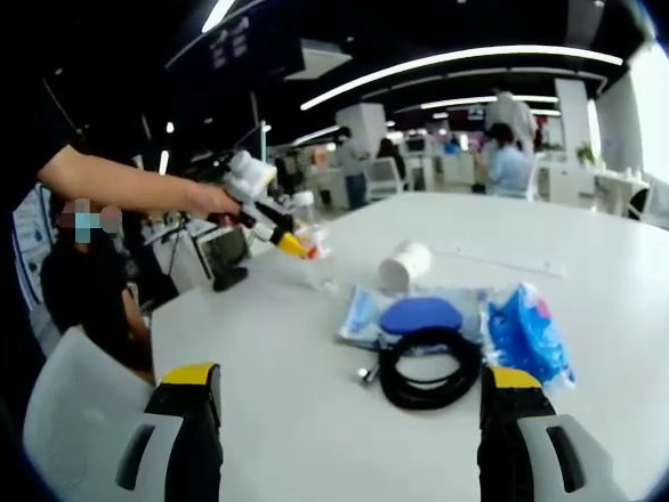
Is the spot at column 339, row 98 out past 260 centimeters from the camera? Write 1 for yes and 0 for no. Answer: 1
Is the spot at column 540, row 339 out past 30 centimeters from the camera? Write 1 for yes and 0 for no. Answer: 0
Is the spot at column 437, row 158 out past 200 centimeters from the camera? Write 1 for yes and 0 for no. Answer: 1
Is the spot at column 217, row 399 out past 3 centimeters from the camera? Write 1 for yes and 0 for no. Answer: 1
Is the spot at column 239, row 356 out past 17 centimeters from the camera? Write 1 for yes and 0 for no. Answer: 1
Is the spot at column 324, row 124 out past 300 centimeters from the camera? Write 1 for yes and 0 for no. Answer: 1
